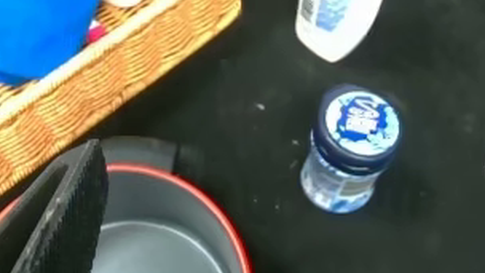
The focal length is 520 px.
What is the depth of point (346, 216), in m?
0.34
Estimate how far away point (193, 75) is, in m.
0.38
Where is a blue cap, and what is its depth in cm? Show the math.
Position in the image: (354, 134)
Endpoints: (317, 115), (396, 147)
Span in pixels = sqrt((396 - 317)^2 + (147 - 115)^2) = 85 px
Actual span: about 4.5 cm
Depth = focal length * actual span / span in pixels = 520 * 4.5 / 85 = 27.5 cm
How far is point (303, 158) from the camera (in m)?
0.36
